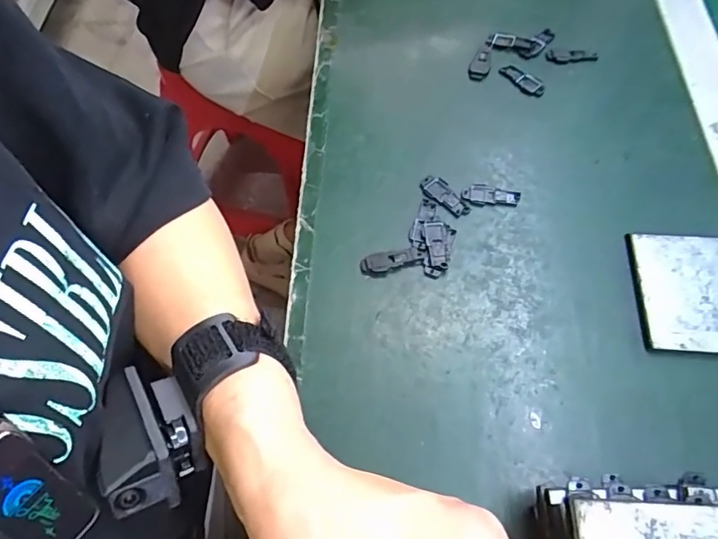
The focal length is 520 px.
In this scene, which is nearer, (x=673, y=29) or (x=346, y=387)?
(x=346, y=387)

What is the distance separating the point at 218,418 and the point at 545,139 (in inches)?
12.06

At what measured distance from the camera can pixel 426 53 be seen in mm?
434

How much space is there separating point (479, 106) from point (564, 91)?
69mm

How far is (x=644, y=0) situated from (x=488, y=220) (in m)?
0.286

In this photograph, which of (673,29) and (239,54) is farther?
(239,54)

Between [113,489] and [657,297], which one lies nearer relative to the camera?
[113,489]

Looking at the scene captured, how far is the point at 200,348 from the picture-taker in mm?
227

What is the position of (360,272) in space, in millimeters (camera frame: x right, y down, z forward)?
(1, 2, 339)

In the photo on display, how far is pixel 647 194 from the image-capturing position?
36.6 centimetres

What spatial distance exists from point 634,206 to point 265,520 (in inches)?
12.43

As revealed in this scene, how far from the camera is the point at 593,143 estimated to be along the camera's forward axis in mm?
379

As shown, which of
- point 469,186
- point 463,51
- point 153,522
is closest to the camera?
point 153,522

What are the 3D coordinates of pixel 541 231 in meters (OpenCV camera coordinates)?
(0.125, -0.026, 0.356)

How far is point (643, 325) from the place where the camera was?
1.042 feet

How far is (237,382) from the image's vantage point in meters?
0.217

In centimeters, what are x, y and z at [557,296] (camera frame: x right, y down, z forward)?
(12.7, 1.7, 33.1)

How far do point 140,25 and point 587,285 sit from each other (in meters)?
0.700

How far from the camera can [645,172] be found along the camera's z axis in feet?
1.236

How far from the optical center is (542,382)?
1.003 feet

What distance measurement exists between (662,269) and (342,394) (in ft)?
0.716

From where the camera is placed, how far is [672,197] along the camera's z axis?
0.363 metres

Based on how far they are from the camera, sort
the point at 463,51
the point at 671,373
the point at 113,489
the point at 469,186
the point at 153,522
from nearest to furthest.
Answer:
1. the point at 113,489
2. the point at 153,522
3. the point at 671,373
4. the point at 469,186
5. the point at 463,51
